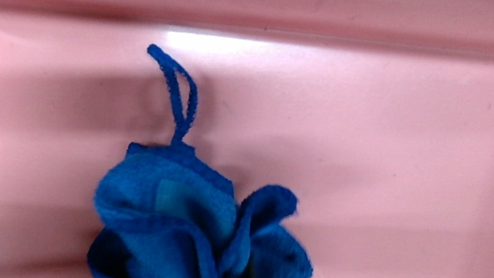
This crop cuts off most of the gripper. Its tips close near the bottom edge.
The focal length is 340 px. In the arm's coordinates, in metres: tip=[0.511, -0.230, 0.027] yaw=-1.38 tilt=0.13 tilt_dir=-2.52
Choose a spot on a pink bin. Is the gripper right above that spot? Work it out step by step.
Pink bin: at (349, 60)
Where the gripper would land: (211, 269)
Error right in the picture ≈ 0.072 m
Error up in the picture ≈ 0.098 m
Picture right, in the arm's axes = (cos(yaw), sin(yaw)) = (cos(-1.38), sin(-1.38)) = (0.190, -0.982)
Picture up, in the arm's axes = (-sin(yaw), cos(yaw)) = (0.982, 0.190)
Move = error right × picture right + error up × picture up = 0.072 × (0.190, -0.982) + 0.098 × (0.982, 0.190) = (0.110, -0.052) m
New position = tip + move = (0.511, -0.230) + (0.110, -0.052) = (0.621, -0.282) m
Distance to move = √(0.110² + (-0.052)²) = 0.122 m
Lined up (within 0.02 m)? 0.122 ≥ 0.02, so no
